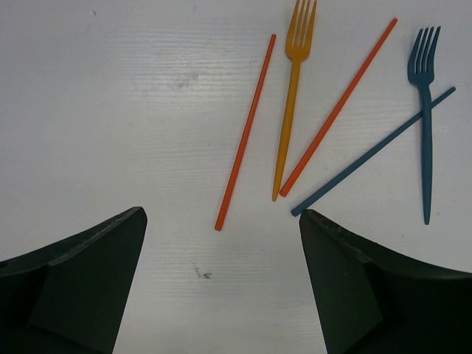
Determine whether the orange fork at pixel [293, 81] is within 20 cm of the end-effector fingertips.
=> yep
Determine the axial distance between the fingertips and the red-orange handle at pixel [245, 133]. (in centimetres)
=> approximately 12.3 cm
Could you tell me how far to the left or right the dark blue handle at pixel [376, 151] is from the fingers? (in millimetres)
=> 139 mm to the right
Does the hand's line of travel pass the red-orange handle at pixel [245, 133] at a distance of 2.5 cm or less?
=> nope
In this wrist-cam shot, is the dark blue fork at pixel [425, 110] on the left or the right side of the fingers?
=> right
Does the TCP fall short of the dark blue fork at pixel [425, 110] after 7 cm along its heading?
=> yep
